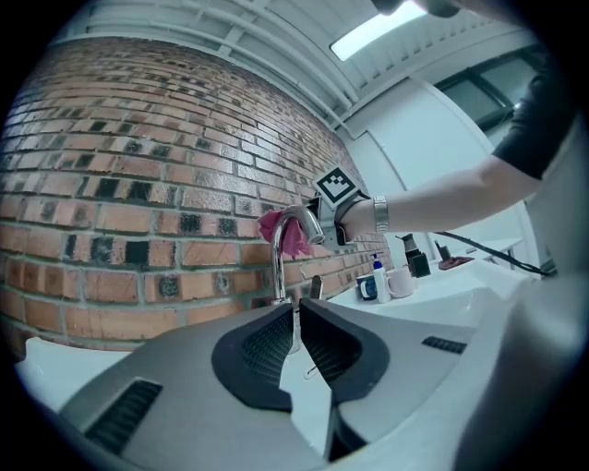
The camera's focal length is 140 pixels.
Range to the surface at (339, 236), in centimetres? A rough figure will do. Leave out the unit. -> 25
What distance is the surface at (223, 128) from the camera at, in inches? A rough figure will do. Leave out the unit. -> 15
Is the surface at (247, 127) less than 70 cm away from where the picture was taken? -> Yep
